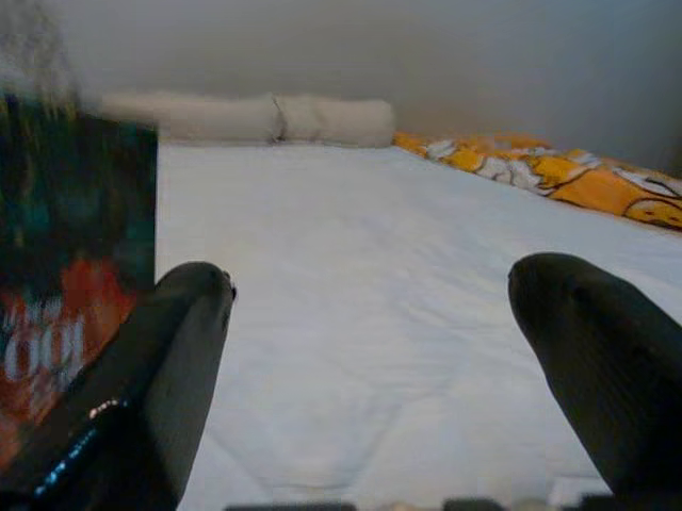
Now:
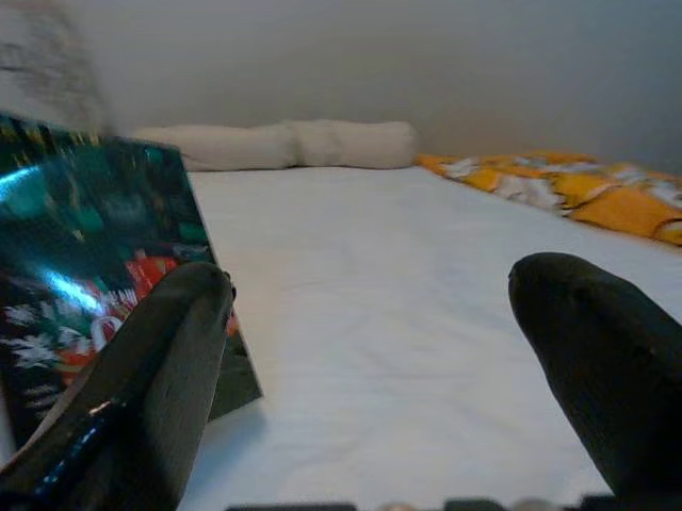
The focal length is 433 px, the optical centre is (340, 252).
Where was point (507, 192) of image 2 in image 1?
[490, 172]
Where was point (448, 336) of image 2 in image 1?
[493, 297]
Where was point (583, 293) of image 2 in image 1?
on the gripper
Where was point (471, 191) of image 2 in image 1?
[456, 170]
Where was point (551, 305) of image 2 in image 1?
on the gripper
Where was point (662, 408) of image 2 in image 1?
on the gripper
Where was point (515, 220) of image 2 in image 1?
[504, 198]
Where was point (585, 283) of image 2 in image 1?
on the gripper
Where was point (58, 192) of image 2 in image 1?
moved
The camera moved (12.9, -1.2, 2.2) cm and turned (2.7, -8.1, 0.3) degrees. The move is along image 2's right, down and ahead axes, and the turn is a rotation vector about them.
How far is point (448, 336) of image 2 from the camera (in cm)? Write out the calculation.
Same point in image 1: (493, 297)
Lens distortion: small
With the camera's turn undone = (493, 297) rotated by (-2.7, 8.1, -0.3) degrees = (568, 320)
Disparity in x = 568 - 448 = 120 px
Pixels from centre = 568 - 340 = 228 px
Depth = (focal length * move right - pixels from centre * move ahead) / disparity = (433 * 12.9 - 228 * 2.2) / 120 = (5585.7 - 501.6) / 120 = 5084.1 / 120 = 42.4 cm
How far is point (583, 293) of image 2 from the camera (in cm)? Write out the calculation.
Same point in image 1: it moves with the camera, so can't triangulate
Estimated depth: about 7.7 cm
